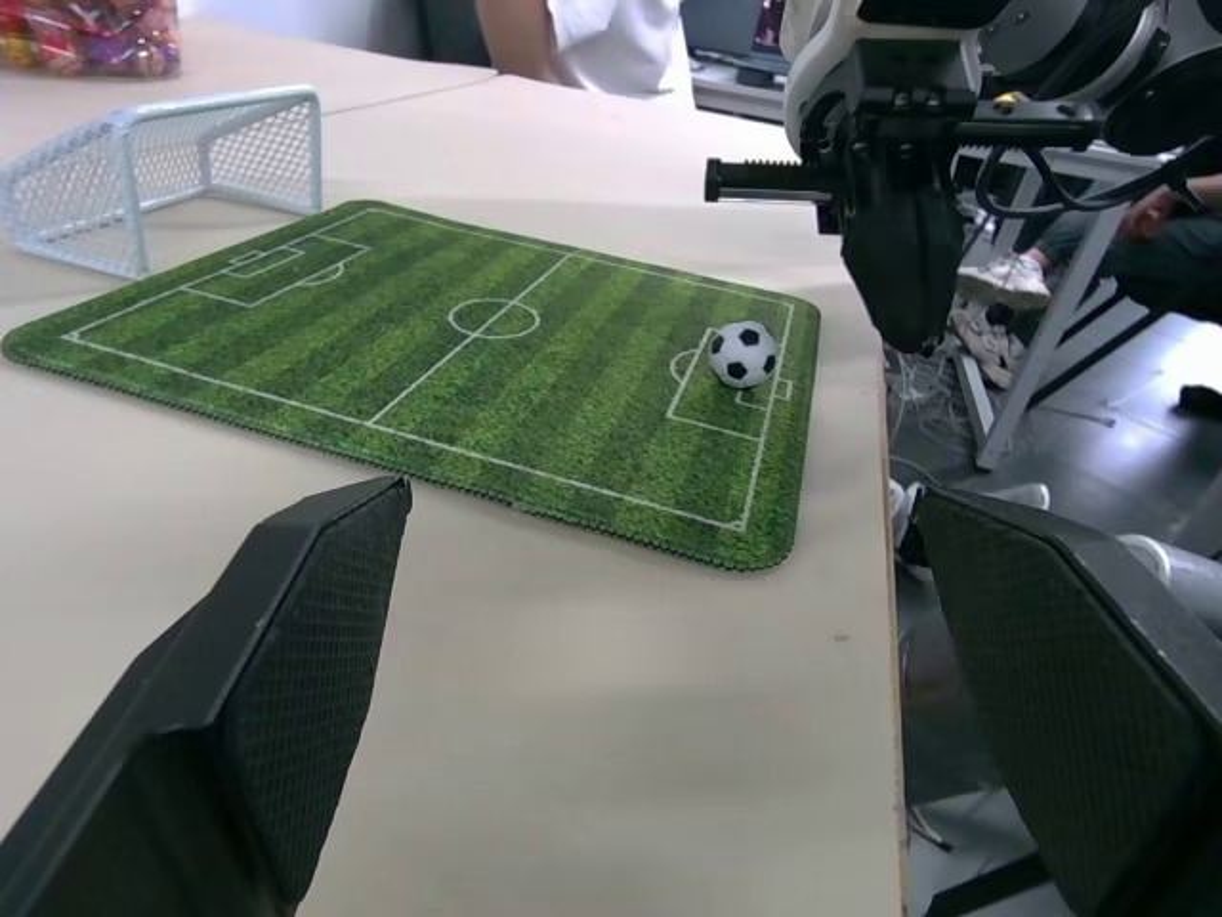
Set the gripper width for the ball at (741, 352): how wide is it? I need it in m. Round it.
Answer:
Around 0.02 m.
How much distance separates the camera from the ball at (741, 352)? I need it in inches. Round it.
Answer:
Around 10 in.
